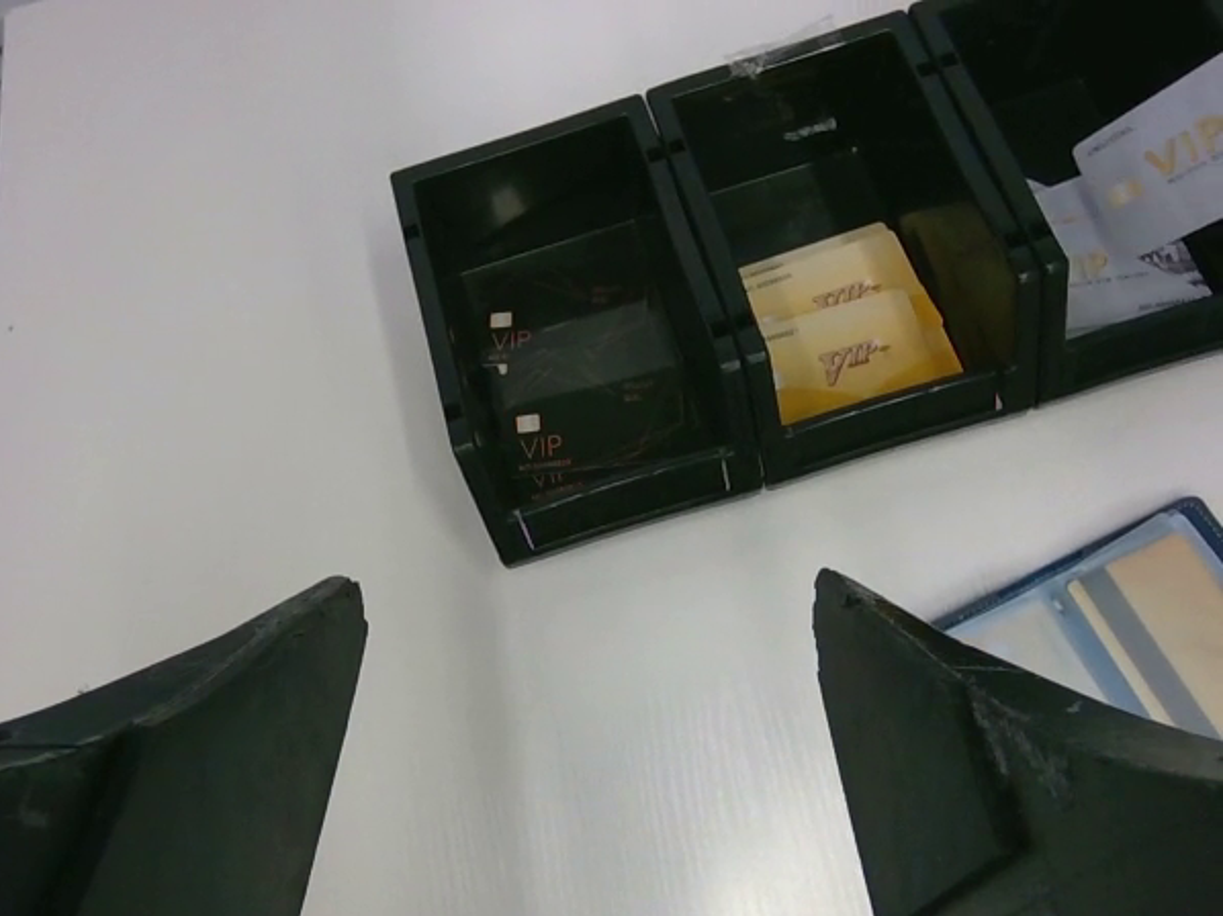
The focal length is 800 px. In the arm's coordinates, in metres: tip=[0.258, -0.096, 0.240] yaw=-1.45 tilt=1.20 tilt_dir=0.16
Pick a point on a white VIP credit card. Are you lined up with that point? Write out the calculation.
White VIP credit card: at (1152, 168)
Spot straight below the gripper: (645, 693)
Offset right in the picture ≈ 0.227 m
Offset up in the picture ≈ 0.213 m
Picture right, in the arm's axes = (cos(yaw), sin(yaw)) = (cos(-1.45), sin(-1.45)) = (0.121, -0.993)
Picture up, in the arm's axes = (-sin(yaw), cos(yaw)) = (0.993, 0.121)
Move = offset right × picture right + offset up × picture up = 0.227 × (0.121, -0.993) + 0.213 × (0.993, 0.121) = (0.239, -0.200) m
New position = tip + move = (0.258, -0.096) + (0.239, -0.200) = (0.497, -0.296) m
Distance to move = √(0.239² + (-0.200)²) = 0.312 m
Lined up (within 0.02 m)? 0.312 ≥ 0.02, so no
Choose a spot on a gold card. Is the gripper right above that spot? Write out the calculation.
Gold card: at (851, 352)
Spot straight below the gripper: (645, 693)
Offset right in the picture ≈ 0.102 m
Offset up in the picture ≈ 0.154 m
Picture right, in the arm's axes = (cos(yaw), sin(yaw)) = (cos(-1.45), sin(-1.45)) = (0.121, -0.993)
Picture up, in the arm's axes = (-sin(yaw), cos(yaw)) = (0.993, 0.121)
Move = offset right × picture right + offset up × picture up = 0.102 × (0.121, -0.993) + 0.154 × (0.993, 0.121) = (0.165, -0.083) m
New position = tip + move = (0.258, -0.096) + (0.165, -0.083) = (0.423, -0.179) m
Distance to move = √(0.165² + (-0.083)²) = 0.185 m
Lined up (within 0.02 m)? 0.185 ≥ 0.02, so no
